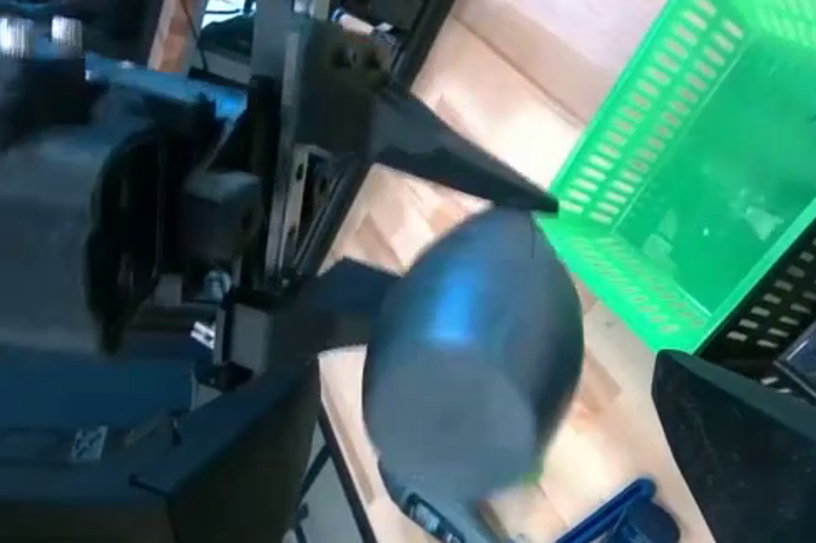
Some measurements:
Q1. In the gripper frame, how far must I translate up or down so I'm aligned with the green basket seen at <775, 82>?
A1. Up by 5.8 cm.

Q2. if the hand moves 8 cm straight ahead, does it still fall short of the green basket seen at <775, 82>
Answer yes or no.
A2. Yes.

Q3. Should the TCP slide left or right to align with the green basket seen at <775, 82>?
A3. Right.

